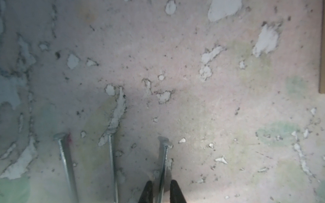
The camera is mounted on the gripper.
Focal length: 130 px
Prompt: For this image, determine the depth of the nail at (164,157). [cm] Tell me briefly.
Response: The camera depth at the nail at (164,157) is 9.0 cm.

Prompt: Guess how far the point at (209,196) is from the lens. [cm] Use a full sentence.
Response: The point at (209,196) has a depth from the camera of 9.9 cm.

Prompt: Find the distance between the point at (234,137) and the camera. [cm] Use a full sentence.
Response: Looking through the camera, the point at (234,137) is about 9.3 cm away.

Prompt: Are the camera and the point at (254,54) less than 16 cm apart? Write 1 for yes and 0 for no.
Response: 1

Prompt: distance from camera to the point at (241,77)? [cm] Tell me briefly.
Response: The depth of the point at (241,77) is 8.7 cm.

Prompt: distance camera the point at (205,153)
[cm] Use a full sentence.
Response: The point at (205,153) has a depth from the camera of 9.3 cm.

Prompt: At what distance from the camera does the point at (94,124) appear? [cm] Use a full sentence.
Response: From the look of it, the point at (94,124) is 8.2 cm from the camera.

